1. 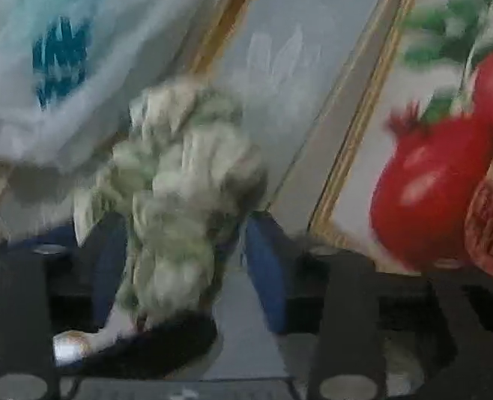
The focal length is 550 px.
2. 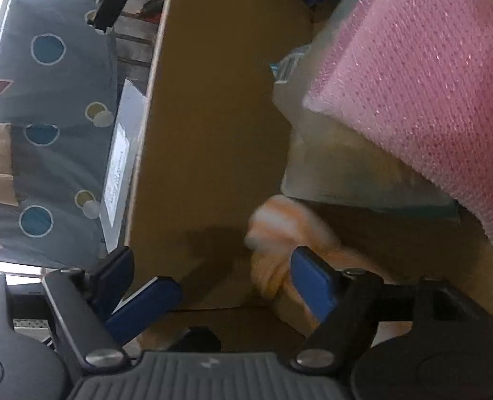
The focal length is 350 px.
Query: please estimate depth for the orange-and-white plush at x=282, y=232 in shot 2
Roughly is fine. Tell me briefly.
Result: Close to 0.20 m.
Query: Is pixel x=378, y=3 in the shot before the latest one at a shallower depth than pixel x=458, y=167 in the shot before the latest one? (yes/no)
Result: No.
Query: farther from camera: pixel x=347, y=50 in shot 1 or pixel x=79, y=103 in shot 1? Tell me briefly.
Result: The more distant is pixel x=79, y=103 in shot 1.
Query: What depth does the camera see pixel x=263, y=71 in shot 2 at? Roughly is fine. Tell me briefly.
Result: The depth is 0.24 m.
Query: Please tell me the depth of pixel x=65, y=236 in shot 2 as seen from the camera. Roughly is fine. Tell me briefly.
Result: Somewhere near 2.04 m.
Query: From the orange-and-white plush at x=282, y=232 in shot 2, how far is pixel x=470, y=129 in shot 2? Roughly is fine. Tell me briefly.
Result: I'd say 0.12 m.
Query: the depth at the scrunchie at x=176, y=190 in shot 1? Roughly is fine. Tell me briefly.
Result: It's about 0.16 m away.
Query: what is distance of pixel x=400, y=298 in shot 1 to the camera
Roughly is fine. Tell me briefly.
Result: I'd say 0.09 m.
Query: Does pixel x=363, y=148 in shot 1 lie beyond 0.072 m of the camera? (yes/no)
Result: Yes.
